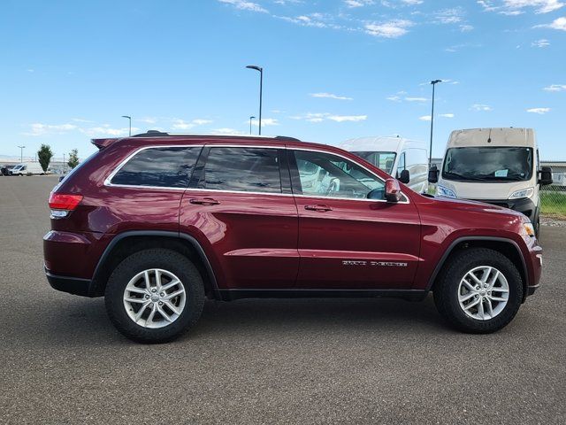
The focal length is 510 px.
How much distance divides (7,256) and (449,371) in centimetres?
717

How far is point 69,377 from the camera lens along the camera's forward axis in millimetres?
3602

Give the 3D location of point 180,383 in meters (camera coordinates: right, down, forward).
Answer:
(-0.70, 1.18, 3.53)

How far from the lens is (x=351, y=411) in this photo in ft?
10.3

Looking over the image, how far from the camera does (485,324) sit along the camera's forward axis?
468cm

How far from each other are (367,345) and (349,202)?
123 centimetres

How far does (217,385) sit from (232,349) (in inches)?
28.6

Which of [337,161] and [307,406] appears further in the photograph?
[337,161]

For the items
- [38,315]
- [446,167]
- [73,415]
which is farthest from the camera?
[446,167]

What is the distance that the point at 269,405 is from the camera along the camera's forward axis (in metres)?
3.23

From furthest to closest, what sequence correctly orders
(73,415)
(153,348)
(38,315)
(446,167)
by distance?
1. (446,167)
2. (38,315)
3. (153,348)
4. (73,415)

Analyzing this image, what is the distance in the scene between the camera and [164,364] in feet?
12.7

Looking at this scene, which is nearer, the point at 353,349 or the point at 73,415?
the point at 73,415

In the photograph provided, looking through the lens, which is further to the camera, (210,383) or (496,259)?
(496,259)

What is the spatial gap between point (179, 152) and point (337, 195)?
56.7 inches

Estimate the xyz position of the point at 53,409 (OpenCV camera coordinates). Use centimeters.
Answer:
(-140, 120, 313)

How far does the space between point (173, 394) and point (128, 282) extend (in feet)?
3.82

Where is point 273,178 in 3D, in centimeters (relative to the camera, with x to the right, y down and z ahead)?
(-8, -30, 455)

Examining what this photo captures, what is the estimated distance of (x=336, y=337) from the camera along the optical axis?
4531mm

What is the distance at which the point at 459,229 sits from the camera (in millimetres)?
4633

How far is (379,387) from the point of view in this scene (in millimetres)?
3496

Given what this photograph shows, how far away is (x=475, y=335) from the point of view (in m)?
4.71

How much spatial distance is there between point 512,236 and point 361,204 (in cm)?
147
